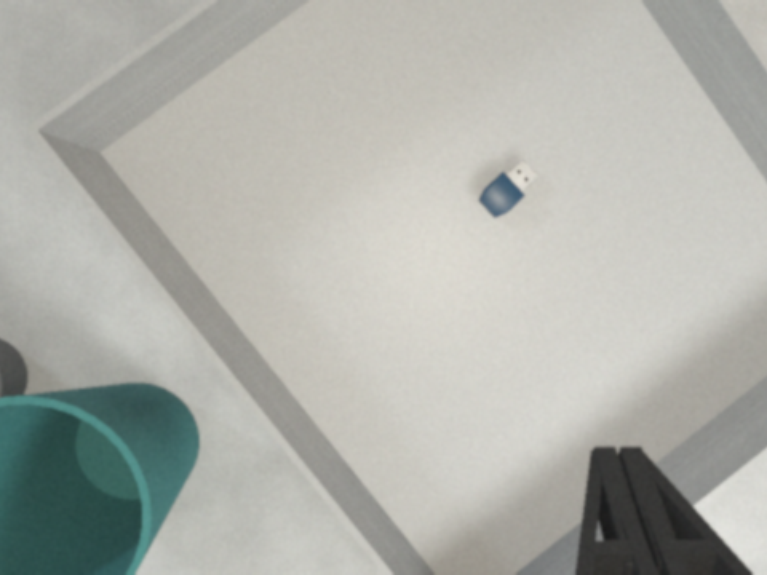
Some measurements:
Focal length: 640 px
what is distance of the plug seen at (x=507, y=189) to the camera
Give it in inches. 12.9
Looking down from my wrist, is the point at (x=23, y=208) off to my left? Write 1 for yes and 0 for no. 1
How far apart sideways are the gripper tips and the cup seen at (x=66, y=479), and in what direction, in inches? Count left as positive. 8.9
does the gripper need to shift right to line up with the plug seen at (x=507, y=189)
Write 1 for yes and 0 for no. 0
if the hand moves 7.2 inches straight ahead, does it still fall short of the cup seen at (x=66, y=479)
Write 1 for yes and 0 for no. 0
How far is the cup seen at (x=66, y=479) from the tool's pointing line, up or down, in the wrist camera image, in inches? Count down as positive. 4.9
